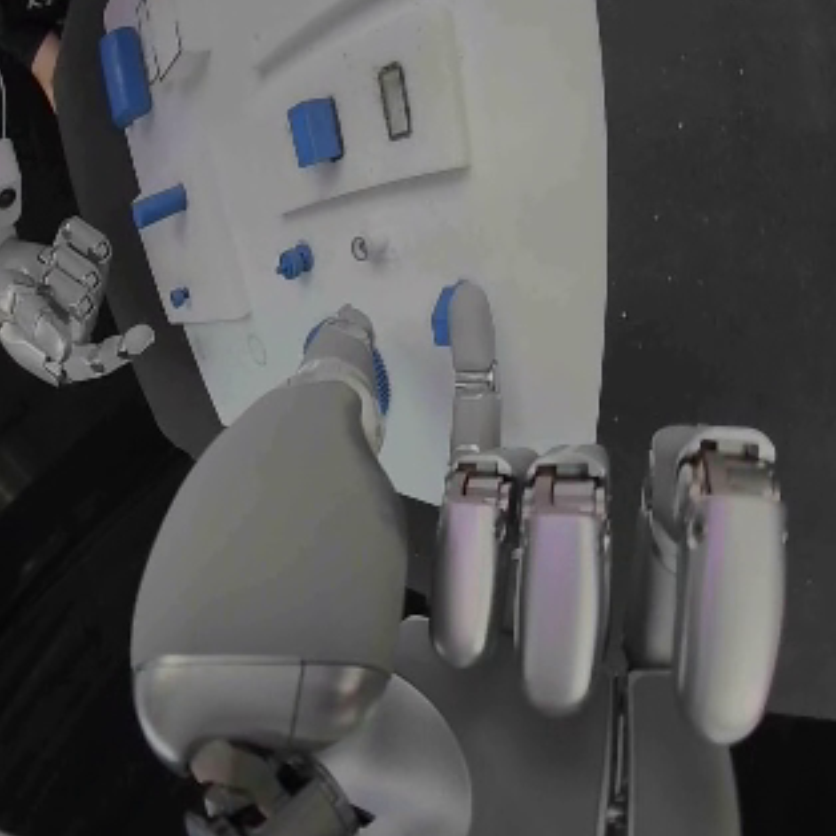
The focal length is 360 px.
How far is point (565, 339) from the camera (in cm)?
14.2
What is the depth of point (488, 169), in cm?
12.5
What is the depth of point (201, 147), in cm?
18.5
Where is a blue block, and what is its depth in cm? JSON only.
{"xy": [315, 126], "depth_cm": 12.6}
